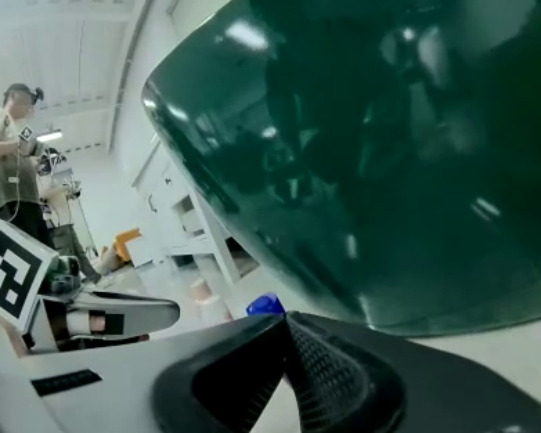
Is it the spot at pixel x=383, y=98 or the spot at pixel x=280, y=215 that's farther from the camera? spot at pixel x=280, y=215
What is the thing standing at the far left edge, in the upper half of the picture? It is a person wearing a cap.
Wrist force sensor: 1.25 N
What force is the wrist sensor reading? The wrist force sensor reads 1.25 N.
What's the distance from my viewpoint to the point at pixel x=266, y=306? Answer in cm. 27.0
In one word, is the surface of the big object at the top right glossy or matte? Glossy
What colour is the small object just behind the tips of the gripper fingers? Bright blue
camera distance: the spot at pixel x=220, y=259 less than the spot at pixel x=284, y=100? (yes/no) No
